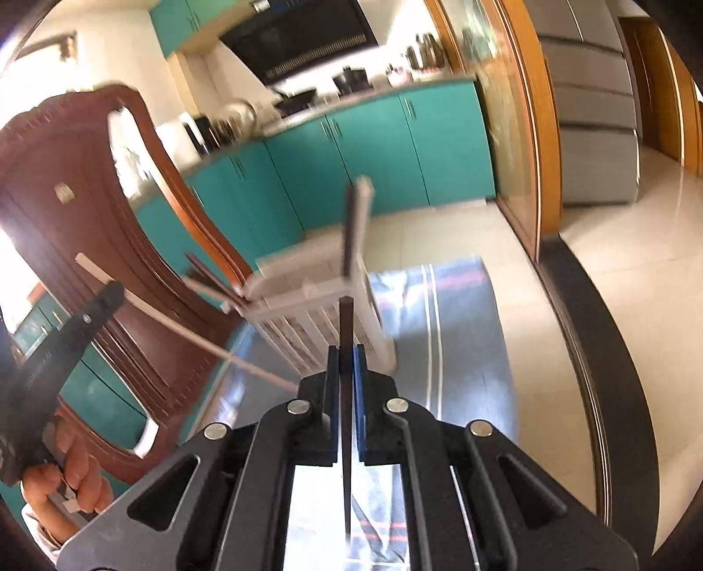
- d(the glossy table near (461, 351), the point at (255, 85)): 209.3 centimeters
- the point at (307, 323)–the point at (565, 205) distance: 157.3 centimeters
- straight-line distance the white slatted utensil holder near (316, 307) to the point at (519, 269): 99.3 centimeters
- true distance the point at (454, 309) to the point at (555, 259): 88.3 centimeters
